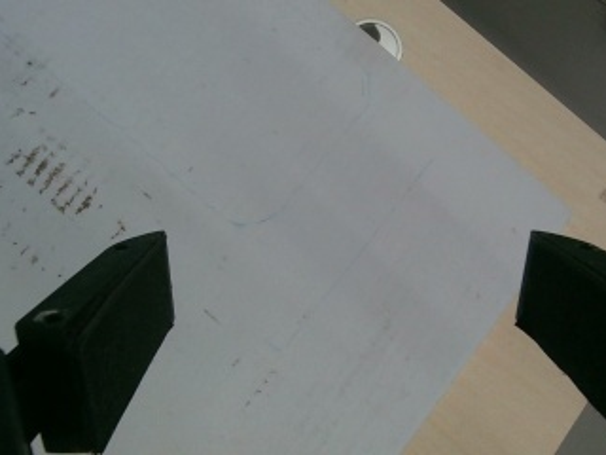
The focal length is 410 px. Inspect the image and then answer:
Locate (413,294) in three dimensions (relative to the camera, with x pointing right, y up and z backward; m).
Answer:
(0.091, -0.055, -0.337)

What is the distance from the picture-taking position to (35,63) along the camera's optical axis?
0.330 meters

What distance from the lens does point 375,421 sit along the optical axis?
0.321m

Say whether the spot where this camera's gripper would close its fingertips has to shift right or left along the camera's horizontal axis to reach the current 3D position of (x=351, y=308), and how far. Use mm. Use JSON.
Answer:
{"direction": "right", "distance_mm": 29}

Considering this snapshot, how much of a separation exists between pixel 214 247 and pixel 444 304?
192 millimetres

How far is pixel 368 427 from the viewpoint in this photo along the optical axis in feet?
1.051

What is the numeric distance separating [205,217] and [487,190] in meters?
0.241

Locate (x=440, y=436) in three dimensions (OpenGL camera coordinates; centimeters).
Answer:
(11.5, -17.5, -34.2)

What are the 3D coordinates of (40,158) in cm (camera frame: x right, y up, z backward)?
(-20.5, 5.4, -32.1)

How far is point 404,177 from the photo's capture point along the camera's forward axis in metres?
0.349

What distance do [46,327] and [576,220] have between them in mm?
434

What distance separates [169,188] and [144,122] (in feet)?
0.192

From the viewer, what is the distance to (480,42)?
0.395 metres

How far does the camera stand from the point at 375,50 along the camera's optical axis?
36.1 cm

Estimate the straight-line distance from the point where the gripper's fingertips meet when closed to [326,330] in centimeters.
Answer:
22.7

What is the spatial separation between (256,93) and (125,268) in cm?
29.2

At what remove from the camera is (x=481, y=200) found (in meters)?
0.355

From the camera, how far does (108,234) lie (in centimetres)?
31.8

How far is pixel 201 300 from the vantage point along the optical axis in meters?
0.319

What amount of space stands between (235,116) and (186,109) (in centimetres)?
4.0

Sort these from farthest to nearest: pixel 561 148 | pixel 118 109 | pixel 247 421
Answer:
pixel 561 148, pixel 118 109, pixel 247 421

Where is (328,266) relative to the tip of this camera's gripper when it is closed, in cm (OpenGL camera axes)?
(1.1, -2.5, -22.0)

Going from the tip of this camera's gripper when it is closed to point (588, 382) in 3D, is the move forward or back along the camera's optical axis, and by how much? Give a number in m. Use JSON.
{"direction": "back", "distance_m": 0.036}

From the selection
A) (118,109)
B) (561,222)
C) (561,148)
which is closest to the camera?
(118,109)

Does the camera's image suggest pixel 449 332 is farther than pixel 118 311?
Yes

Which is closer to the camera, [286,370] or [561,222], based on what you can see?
[286,370]

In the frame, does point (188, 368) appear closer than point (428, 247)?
Yes
